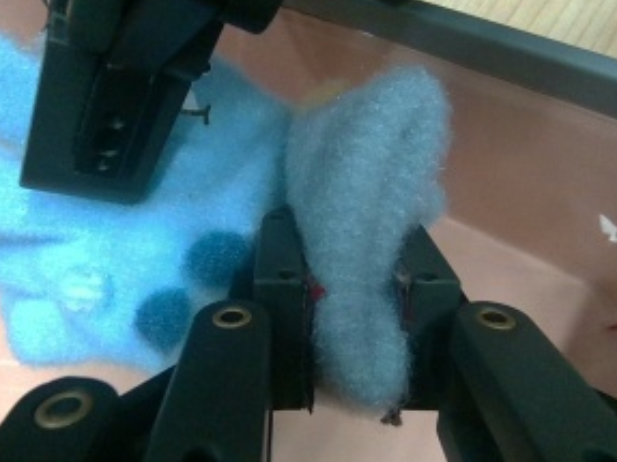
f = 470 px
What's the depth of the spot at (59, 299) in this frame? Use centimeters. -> Maybe 10.9 cm.
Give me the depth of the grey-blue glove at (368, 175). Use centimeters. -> That's 8.5 cm.
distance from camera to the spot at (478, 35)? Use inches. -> Estimated at 3.9 in.
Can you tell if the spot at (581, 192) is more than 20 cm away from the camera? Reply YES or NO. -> NO
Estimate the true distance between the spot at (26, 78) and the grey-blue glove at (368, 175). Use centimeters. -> My estimate is 7.2 cm.
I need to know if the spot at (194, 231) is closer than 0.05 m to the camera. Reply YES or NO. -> NO
